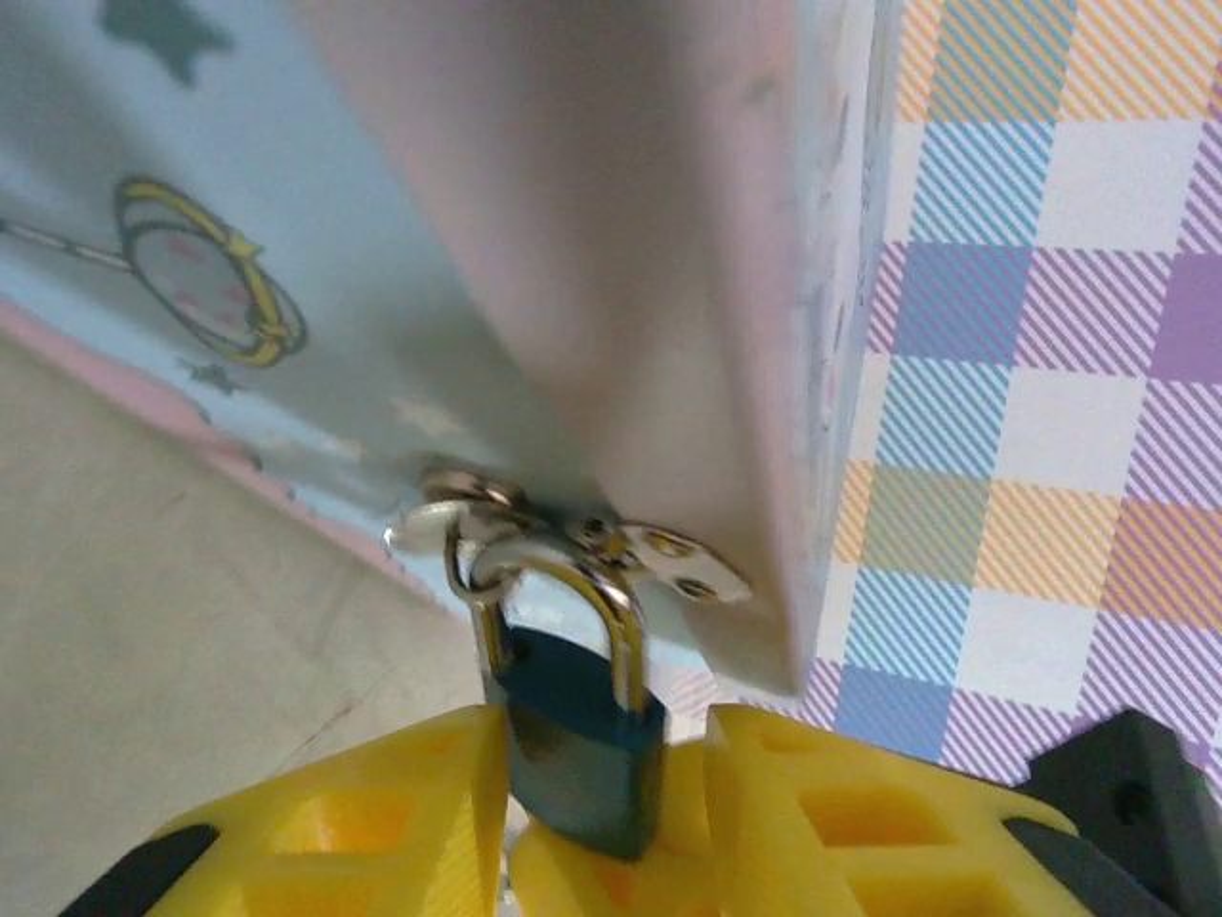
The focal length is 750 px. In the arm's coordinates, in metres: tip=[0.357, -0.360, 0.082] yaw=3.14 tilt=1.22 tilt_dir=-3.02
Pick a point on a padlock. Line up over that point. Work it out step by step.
Padlock: at (587, 725)
Going straight down, the gripper lands at: (574, 737)
Error right in the picture ≈ -0.005 m
Error up in the picture ≈ 0.007 m
Picture right, in the arm's axes = (cos(yaw), sin(yaw)) = (cos(3.14), sin(3.14)) = (-1.000, 0.002)
Picture up, in the arm's axes = (-sin(yaw), cos(yaw)) = (-0.002, -1.000)
Move = error right * picture right + error up * picture up = -0.005 * (-1.000, 0.002) + 0.007 * (-0.002, -1.000) = (0.005, -0.007) m
Goal = tip + move = (0.357, -0.360) + (0.005, -0.007) = (0.362, -0.367) m
Distance to move = sqrt(0.005^2 + (-0.007)^2) = 0.009 m
Lined up before moving (within 0.02 m)? 0.009 < 0.02, so yes
